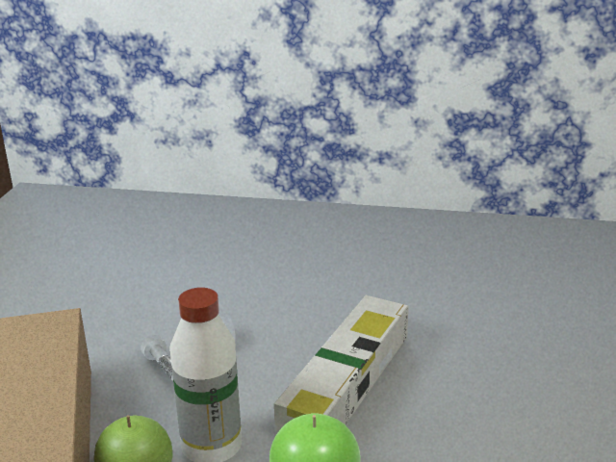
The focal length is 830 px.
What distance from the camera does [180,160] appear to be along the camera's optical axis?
1112 millimetres

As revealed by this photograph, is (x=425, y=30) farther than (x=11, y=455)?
Yes

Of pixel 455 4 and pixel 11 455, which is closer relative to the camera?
pixel 11 455

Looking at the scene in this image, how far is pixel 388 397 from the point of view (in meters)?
0.740

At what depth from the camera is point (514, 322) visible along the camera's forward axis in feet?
2.760

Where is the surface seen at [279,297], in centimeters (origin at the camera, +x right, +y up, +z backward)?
(-3.1, -7.2, -89.1)

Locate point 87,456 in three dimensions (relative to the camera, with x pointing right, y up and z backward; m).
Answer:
(-0.176, -0.180, -0.661)

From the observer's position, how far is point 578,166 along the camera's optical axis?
39.92 inches

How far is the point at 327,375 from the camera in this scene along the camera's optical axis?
0.708 metres

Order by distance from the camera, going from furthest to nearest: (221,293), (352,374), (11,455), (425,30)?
(425,30)
(221,293)
(352,374)
(11,455)

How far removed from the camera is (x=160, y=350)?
77.9cm

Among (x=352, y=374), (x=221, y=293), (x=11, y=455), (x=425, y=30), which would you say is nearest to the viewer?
(x=11, y=455)

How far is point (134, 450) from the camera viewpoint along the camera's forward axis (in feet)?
2.016

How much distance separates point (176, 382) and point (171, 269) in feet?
1.050

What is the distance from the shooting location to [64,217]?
107.4 centimetres

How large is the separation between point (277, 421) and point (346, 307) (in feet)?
0.700

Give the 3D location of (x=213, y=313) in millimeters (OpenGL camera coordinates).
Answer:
(-71, -62, -621)

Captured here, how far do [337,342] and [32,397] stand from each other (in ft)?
0.874

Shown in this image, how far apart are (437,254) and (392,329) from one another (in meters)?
0.220

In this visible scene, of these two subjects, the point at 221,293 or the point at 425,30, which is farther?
the point at 425,30

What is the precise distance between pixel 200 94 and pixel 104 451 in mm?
559

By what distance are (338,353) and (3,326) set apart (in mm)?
294

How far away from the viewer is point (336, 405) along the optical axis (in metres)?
0.678
